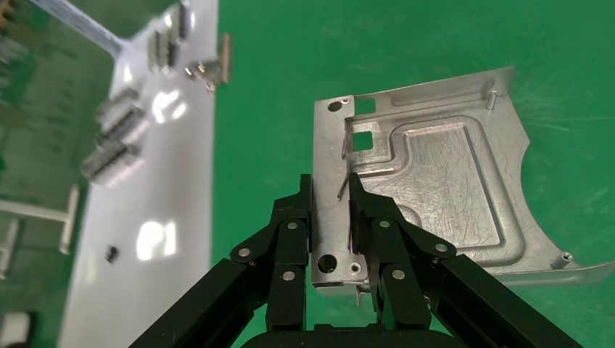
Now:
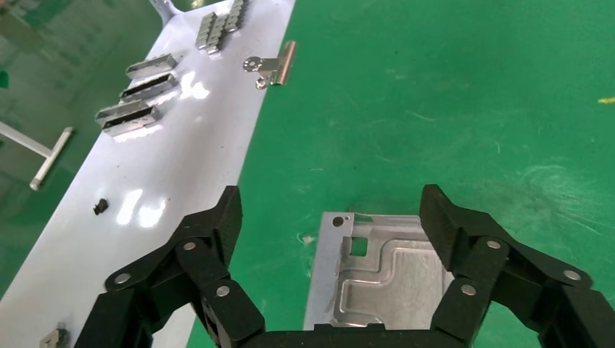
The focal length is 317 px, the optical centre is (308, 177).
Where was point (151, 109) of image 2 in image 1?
[126, 147]
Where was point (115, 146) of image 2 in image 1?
[108, 191]
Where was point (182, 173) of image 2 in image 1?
[174, 198]
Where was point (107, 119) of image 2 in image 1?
[93, 170]
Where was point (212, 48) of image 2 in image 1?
[165, 67]
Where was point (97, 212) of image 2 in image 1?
[110, 260]
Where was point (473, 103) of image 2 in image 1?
[411, 34]
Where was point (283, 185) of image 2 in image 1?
[253, 180]
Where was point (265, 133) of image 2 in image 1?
[224, 134]
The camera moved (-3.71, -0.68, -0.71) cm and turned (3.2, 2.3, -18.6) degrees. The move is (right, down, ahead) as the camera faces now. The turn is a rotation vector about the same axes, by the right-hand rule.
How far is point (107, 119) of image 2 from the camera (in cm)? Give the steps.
Match in image 1: (93, 170)
Lens distortion: small
Corrected for the turn = (93, 170) rotated by (-3.2, -2.3, 18.6) degrees = (86, 116)
Parallax in x = 86 − 107 = -21 px
Pixels from centre = 86 − 308 = -222 px
Depth = (focal length × move right − pixels from centre × move ahead) / parallax = (317 × (-3.71) − (-222) × (-0.71)) / (-21) = (-1176.07 − 157.62) / (-21) = -1333.69 / (-21) = 63.5 cm
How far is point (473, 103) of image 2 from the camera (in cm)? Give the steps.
Match in image 1: (411, 34)
Lens distortion: small
Corrected for the turn = (411, 34) rotated by (-3.2, -2.3, 18.6) degrees = (431, 93)
Parallax in x = 431 − 473 = -42 px
Pixels from centre = 431 − 308 = 123 px
Depth = (focal length × move right − pixels from centre × move ahead) / parallax = (317 × (-3.71) − 123 × (-0.71)) / (-42) = (-1176.07 − (-87.33)) / (-42) = -1088.74 / (-42) = 25.9 cm
